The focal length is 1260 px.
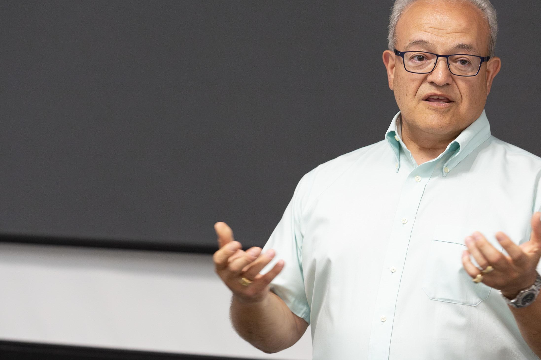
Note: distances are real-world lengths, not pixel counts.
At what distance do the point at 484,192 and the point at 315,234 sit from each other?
1.45ft

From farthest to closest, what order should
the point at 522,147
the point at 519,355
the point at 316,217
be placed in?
the point at 522,147 → the point at 316,217 → the point at 519,355

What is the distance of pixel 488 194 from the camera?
2590 mm

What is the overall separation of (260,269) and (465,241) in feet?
1.46

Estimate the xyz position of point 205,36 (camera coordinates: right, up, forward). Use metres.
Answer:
(-0.24, 0.53, 4.65)

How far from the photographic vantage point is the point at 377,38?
4471 millimetres

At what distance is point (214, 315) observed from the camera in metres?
4.74

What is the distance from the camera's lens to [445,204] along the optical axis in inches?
104

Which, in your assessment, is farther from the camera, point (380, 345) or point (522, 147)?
point (522, 147)

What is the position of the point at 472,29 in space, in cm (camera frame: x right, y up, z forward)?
(43, 32, 268)

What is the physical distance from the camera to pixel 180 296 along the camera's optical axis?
4.77 metres

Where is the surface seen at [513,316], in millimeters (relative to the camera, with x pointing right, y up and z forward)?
(452, -254, 2354)

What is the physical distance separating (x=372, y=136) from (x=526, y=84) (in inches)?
22.4

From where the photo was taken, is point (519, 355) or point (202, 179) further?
point (202, 179)

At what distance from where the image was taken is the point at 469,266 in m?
2.02

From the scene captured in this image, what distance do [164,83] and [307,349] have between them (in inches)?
43.9

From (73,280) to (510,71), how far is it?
6.08 feet

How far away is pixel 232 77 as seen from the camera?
4.62 m

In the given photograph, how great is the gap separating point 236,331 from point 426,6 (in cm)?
83

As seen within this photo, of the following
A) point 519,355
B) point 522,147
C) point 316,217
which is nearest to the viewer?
point 519,355

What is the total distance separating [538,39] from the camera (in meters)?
4.26

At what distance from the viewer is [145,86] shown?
15.5ft

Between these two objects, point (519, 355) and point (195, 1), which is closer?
point (519, 355)
